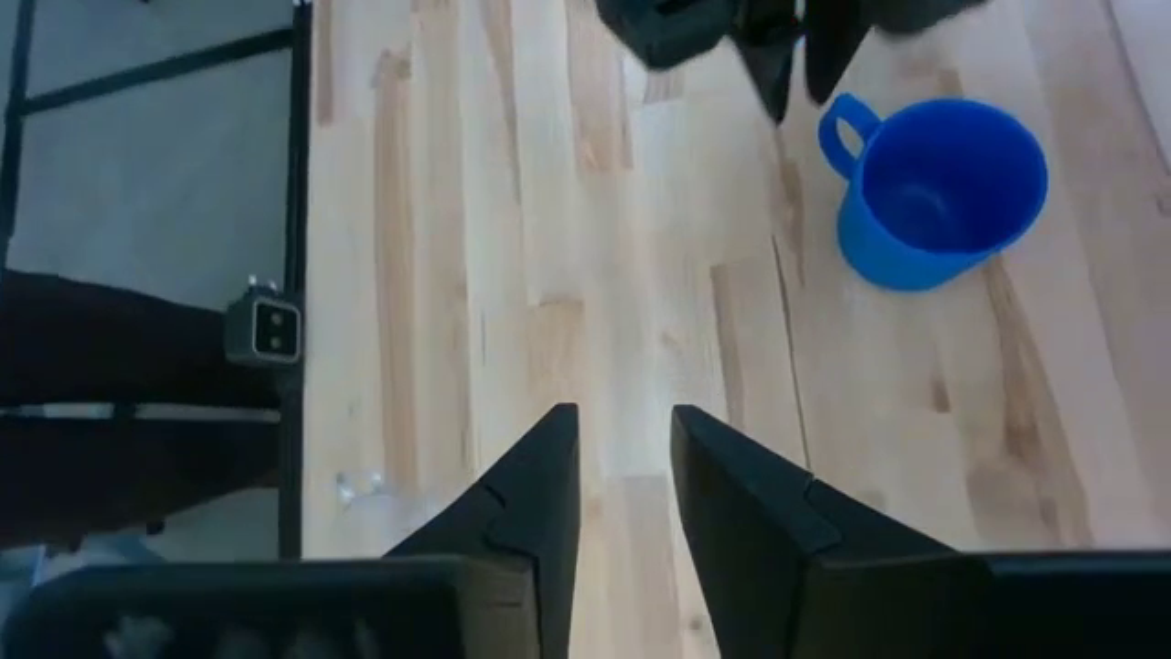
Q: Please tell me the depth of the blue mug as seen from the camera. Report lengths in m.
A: 0.370 m.
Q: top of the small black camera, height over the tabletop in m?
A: It reaches 0.055 m.
